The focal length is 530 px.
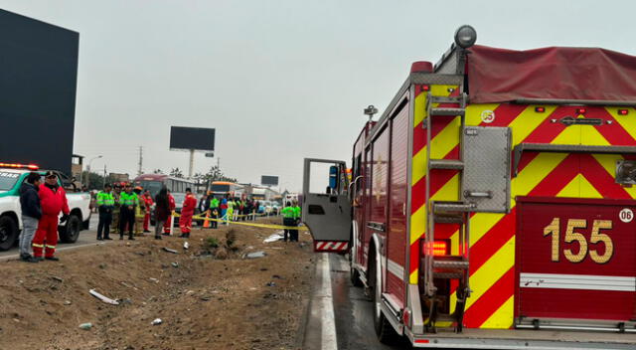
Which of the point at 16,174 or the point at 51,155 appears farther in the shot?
the point at 51,155

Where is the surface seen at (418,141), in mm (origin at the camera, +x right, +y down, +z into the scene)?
(850, -281, 4477)

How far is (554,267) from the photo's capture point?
456cm

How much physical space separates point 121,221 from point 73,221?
5.33ft

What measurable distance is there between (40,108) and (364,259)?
40187 mm

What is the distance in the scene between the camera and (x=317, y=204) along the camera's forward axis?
10695mm

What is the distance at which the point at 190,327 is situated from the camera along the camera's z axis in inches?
269

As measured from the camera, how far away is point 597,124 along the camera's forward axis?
458cm

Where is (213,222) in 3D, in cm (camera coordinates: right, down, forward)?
(-505, 227, 2556)

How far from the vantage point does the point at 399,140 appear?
5.07 metres

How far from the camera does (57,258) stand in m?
10.1

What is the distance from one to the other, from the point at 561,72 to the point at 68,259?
30.1 feet

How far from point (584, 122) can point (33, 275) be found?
26.2ft

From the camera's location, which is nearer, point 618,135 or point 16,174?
point 618,135

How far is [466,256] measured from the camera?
423 centimetres

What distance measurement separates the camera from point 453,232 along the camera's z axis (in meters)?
4.38

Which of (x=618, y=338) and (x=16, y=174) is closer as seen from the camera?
(x=618, y=338)

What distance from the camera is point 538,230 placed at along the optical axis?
457 cm

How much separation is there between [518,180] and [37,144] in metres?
42.5

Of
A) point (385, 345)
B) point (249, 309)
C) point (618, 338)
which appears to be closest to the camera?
point (618, 338)

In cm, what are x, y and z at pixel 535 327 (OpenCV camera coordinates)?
(184, 129, 450)

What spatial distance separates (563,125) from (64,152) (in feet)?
143

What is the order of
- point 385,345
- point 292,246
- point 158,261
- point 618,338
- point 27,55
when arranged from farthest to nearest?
point 27,55, point 292,246, point 158,261, point 385,345, point 618,338
